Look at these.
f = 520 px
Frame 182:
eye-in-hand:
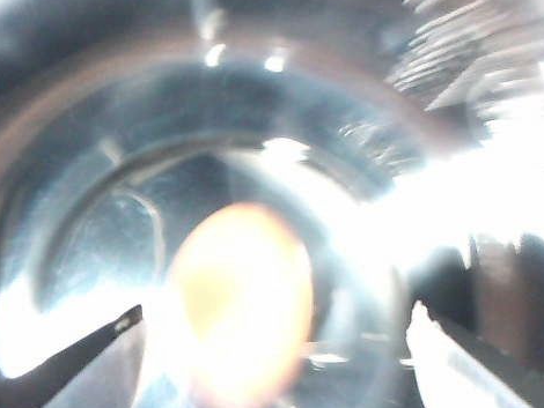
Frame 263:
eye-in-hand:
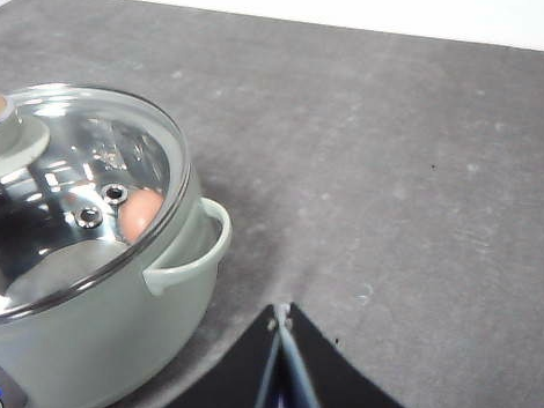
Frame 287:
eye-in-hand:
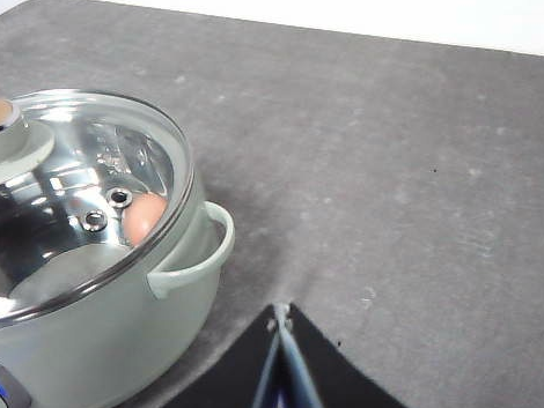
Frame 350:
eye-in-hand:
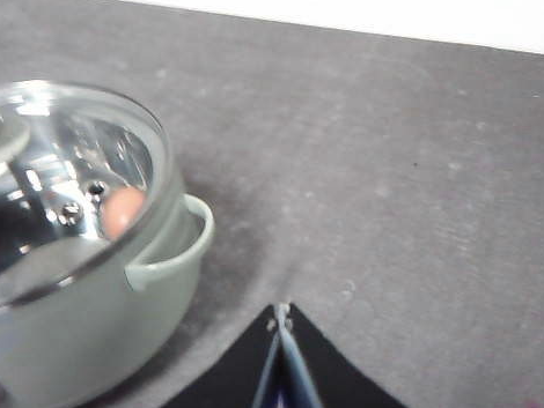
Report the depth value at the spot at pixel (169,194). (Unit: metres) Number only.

0.347

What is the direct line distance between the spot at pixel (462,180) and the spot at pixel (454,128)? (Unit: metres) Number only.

0.091

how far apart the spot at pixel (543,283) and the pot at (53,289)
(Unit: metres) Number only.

0.376

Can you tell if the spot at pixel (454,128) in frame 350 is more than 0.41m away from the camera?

yes

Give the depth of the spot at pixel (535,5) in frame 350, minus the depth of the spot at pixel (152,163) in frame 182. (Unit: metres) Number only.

0.463

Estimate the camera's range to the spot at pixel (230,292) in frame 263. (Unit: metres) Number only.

0.449

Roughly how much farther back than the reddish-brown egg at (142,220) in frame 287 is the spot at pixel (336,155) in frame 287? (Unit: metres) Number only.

0.164

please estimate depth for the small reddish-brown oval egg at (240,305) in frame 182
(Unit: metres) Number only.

0.200

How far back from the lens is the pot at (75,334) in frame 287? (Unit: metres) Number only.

0.302

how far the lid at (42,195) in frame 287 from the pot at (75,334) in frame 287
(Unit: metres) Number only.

0.170

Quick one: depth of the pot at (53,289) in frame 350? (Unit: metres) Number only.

0.286

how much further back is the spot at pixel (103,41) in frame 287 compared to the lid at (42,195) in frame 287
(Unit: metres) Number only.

0.405

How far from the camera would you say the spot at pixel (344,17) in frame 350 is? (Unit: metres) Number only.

0.787

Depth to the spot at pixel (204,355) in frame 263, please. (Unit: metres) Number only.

0.408

